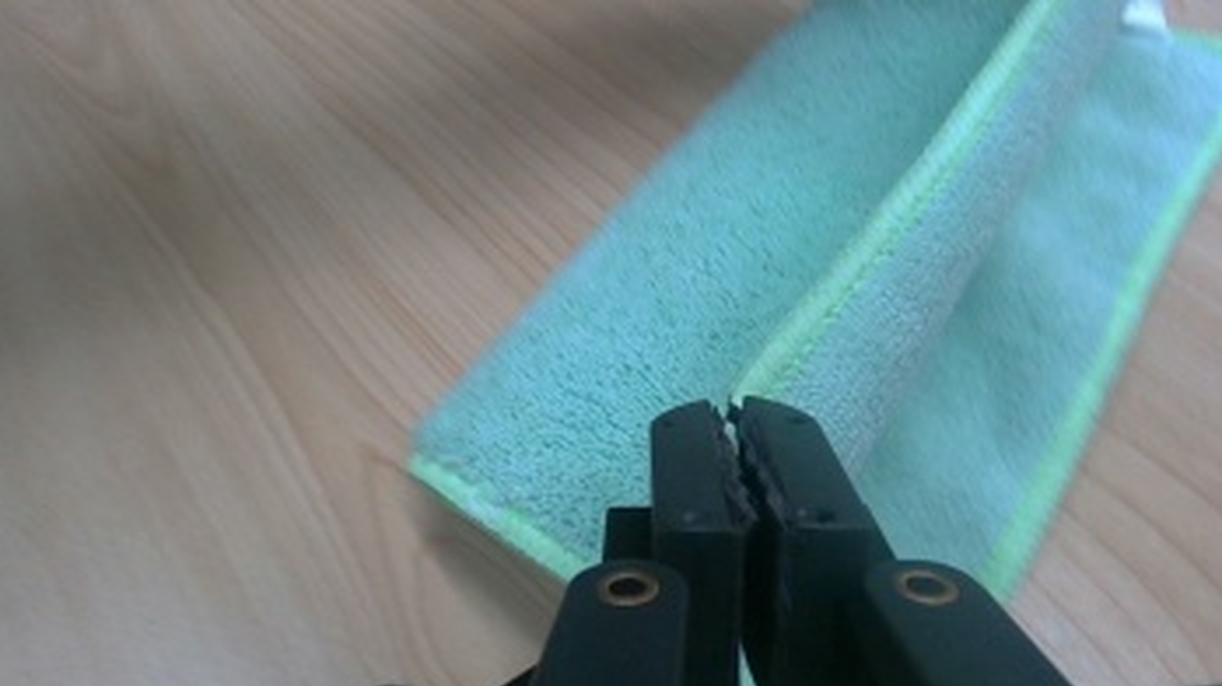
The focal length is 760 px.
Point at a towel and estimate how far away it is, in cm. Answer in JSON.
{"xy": [877, 260], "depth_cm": 15.7}
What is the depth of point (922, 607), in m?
0.068
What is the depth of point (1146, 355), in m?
0.184
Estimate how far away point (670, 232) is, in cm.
21.4
